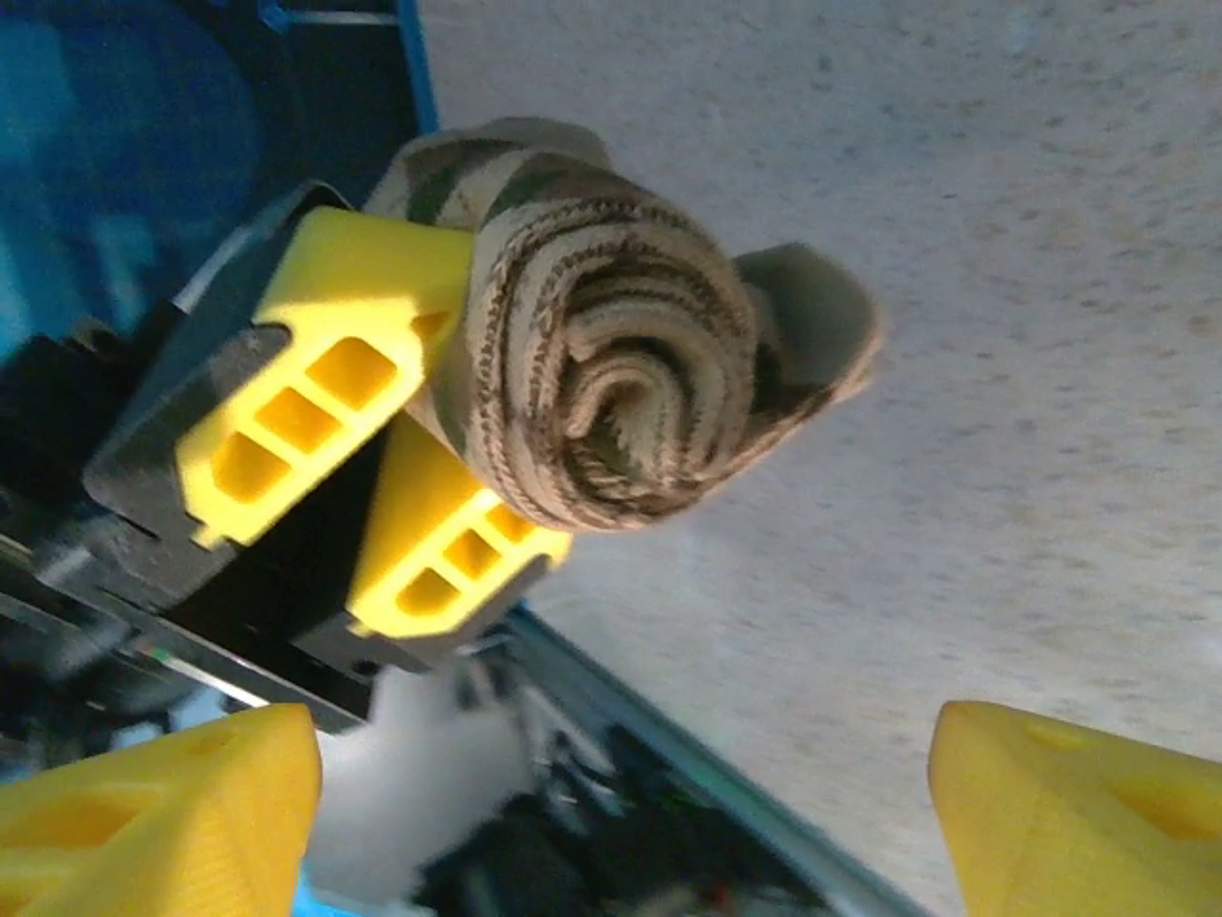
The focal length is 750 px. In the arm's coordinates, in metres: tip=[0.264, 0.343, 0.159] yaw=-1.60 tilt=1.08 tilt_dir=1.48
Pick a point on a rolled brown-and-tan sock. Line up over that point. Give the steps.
Rolled brown-and-tan sock: pixel (613, 373)
Where the gripper would land: right of the image
Error right in the image ≈ -0.019 m
Error up in the image ≈ 0.041 m
Image right, in the arm's axes = (cos(yaw), sin(yaw)) = (cos(-1.60), sin(-1.60)) = (-0.029, -1.000)
Image up, in the arm's axes = (-sin(yaw), cos(yaw)) = (1.000, -0.029)
Move = error right * image right + error up * image up = -0.019 * (-0.029, -1.000) + 0.041 * (1.000, -0.029) = (0.042, 0.018) m
New position = tip + move = (0.264, 0.343) + (0.042, 0.018) = (0.306, 0.361) m
Distance to move = sqrt(0.042^2 + 0.018^2) = 0.046 m
Already lined up (within 0.02 m)? 0.046 >= 0.02, so no
